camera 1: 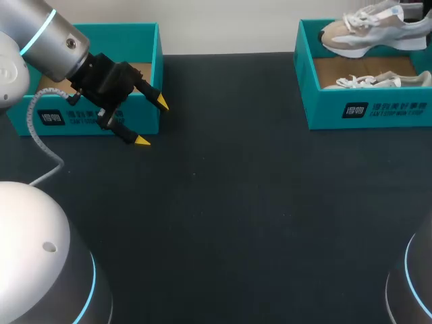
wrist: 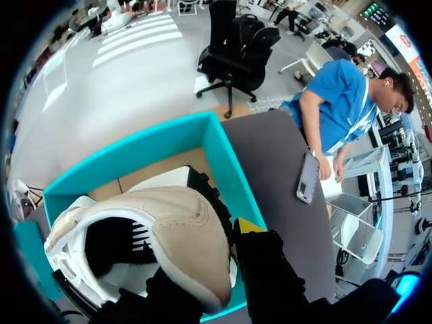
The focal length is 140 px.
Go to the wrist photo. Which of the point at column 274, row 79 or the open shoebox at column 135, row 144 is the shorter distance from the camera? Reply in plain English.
That's the open shoebox at column 135, row 144.
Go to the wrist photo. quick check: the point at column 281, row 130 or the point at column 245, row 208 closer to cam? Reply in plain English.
The point at column 245, row 208 is nearer.
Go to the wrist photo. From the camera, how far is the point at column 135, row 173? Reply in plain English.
Somewhere near 0.264m.
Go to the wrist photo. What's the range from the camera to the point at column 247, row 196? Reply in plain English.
Depth: 0.182m.
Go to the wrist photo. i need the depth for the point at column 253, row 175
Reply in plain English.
Somewhere near 0.345m.
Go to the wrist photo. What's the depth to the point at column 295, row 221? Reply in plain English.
It's 0.345m away.
